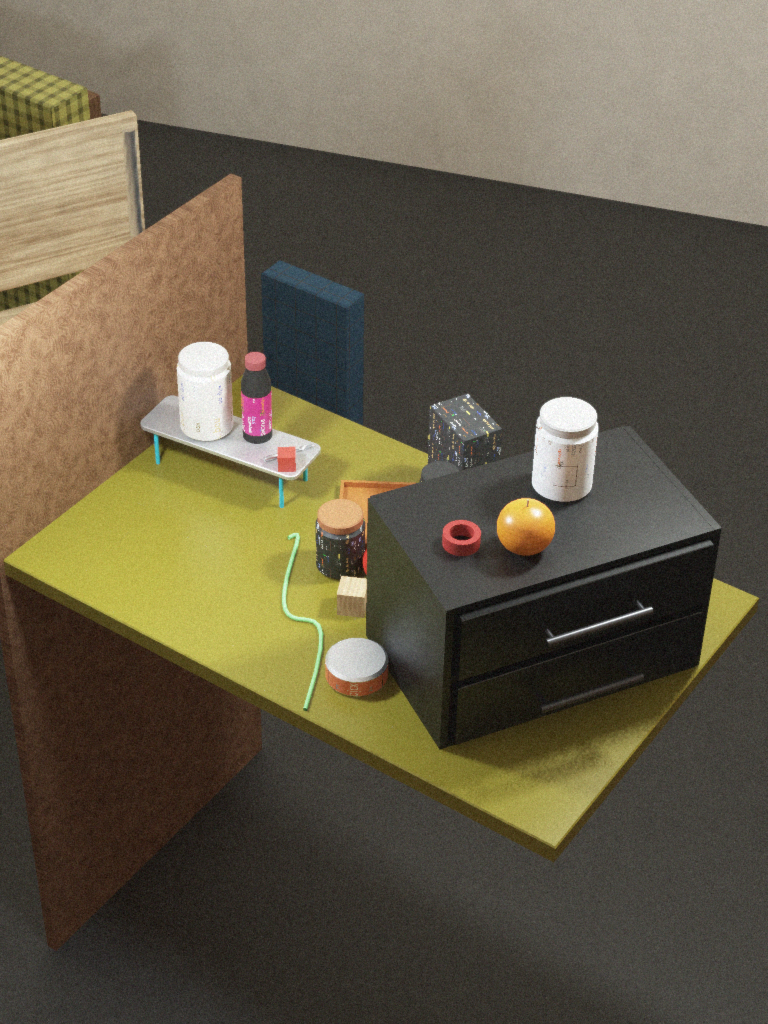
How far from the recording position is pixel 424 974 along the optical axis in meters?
3.347

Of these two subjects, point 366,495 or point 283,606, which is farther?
point 366,495

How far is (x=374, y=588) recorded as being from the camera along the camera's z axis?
2.609 meters

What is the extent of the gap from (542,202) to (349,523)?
2.781 m

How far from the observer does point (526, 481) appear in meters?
2.572

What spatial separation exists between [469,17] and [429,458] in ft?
8.378

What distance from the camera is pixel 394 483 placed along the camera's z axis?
2.934 m

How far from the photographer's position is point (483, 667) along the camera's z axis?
2452 mm

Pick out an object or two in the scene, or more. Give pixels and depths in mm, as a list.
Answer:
- jar [340,539]: 2730 mm

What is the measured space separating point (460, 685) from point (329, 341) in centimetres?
192.0

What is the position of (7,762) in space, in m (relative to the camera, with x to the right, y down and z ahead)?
(-0.718, 0.478, 3.710)

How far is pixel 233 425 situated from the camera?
294.4 cm

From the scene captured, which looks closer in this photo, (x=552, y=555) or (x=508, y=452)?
(x=552, y=555)

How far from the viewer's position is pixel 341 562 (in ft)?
9.045

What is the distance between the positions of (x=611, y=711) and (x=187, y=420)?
77.9 centimetres

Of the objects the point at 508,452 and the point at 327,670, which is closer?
the point at 327,670

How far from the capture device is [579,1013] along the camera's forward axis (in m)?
3.291

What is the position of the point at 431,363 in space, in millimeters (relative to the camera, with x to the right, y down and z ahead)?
(116, -362, 4735)
